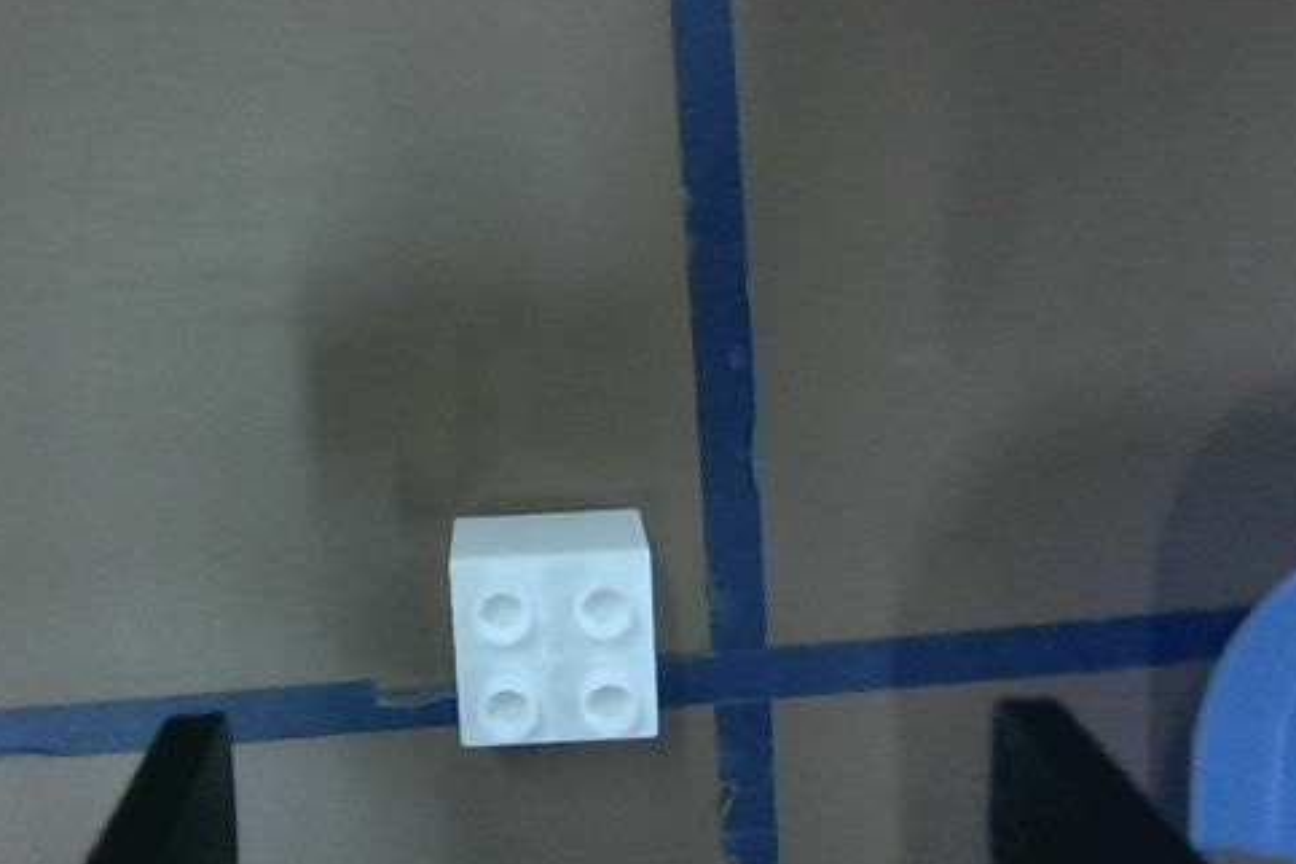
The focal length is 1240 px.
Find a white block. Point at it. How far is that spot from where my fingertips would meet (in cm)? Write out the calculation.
Where the fingertips would meet: pixel (602, 735), depth ≈ 16.0 cm
White block: pixel (548, 586), depth ≈ 19.8 cm
Ahead = object depth − fingertip depth = 19.8 − 16.0 = 3.8 cm
Right of the fingertips ≈ -0.6 cm
Down from the fingertips ≈ -1.0 cm
Distance = √(ahead² + right² + down²) = √(3.8² + (-0.6)² + (-1.0)²) = 4.0 cm
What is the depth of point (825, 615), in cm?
21.6
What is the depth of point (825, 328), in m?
0.207
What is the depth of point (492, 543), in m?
0.204
